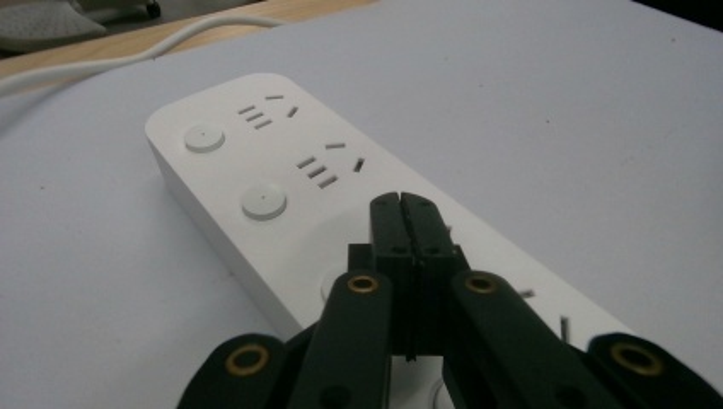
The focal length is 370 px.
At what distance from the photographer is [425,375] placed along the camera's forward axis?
0.260ft

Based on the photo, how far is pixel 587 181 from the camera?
18.2 centimetres

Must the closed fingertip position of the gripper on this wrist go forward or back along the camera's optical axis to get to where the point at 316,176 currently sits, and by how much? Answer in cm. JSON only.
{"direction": "forward", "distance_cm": 1.9}

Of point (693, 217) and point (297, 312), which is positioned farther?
point (693, 217)

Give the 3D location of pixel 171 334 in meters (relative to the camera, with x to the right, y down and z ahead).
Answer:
(-0.065, 0.044, 0.125)

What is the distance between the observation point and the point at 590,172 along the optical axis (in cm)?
18.6

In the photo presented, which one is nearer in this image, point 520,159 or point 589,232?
point 589,232

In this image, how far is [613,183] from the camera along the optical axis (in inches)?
7.17

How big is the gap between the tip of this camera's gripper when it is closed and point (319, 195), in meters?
0.030

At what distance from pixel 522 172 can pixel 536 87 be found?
84mm

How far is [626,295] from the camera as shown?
0.467 ft

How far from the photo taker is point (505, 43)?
27.3 centimetres

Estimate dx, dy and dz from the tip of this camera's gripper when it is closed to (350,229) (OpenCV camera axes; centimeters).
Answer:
(-1.3, 0.0, 0.5)

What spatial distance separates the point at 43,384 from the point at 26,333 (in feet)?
0.069

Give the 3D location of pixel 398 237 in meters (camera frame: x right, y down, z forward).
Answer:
(0.008, 0.007, 0.083)

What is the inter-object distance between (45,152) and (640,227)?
0.918 ft

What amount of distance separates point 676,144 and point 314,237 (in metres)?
0.215

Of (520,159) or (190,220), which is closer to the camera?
(190,220)

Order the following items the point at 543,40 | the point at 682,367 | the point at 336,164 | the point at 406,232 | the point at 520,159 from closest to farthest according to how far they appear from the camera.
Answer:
the point at 682,367 < the point at 406,232 < the point at 336,164 < the point at 520,159 < the point at 543,40

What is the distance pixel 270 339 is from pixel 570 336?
0.081m

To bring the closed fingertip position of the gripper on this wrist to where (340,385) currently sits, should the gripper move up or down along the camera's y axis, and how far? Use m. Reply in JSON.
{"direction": "down", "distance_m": 0.017}

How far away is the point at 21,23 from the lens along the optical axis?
123.9cm

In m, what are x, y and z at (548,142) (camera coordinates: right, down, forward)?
(0.101, -0.034, 0.201)

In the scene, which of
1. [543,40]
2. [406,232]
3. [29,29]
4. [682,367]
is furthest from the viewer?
[29,29]

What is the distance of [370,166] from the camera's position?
138mm

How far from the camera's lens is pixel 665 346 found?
0.130m

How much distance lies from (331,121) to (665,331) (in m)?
0.148
